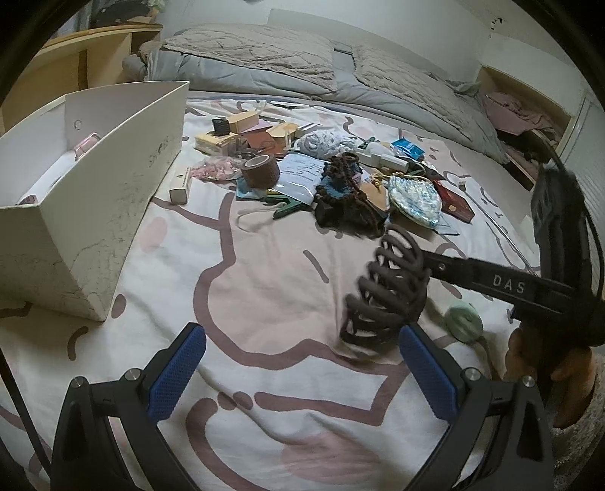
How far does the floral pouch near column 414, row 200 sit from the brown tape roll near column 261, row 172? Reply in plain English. Straight-line distance, the brown tape roll near column 261, row 172 to the floral pouch near column 414, row 200: 220 millimetres.
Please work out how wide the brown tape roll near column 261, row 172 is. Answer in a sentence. From the image, the width of the brown tape roll near column 261, row 172 is estimated at 43 millimetres.
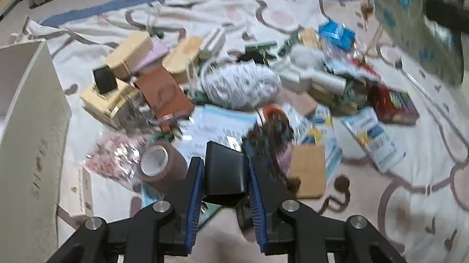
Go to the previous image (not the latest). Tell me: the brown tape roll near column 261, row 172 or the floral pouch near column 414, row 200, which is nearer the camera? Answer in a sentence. Comparing the brown tape roll near column 261, row 172 and the floral pouch near column 414, row 200, the smaller distance from the camera belongs to the brown tape roll.
